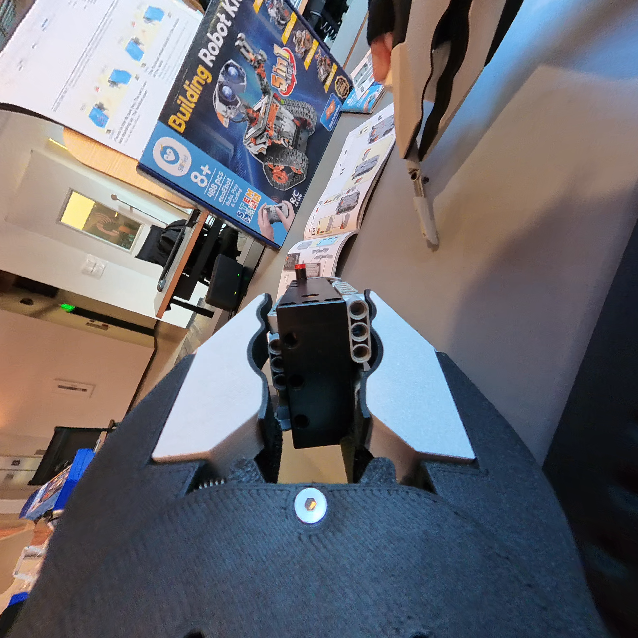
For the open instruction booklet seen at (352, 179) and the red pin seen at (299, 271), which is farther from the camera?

open instruction booklet

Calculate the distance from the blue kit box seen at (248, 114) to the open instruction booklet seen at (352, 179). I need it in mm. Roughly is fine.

197

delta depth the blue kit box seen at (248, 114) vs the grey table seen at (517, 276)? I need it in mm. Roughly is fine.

237

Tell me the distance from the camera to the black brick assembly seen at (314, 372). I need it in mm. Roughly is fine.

104

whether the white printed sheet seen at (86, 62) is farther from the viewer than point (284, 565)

yes

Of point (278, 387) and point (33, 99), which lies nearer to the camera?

point (278, 387)

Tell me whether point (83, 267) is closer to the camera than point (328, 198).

no

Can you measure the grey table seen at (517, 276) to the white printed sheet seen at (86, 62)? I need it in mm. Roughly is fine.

669

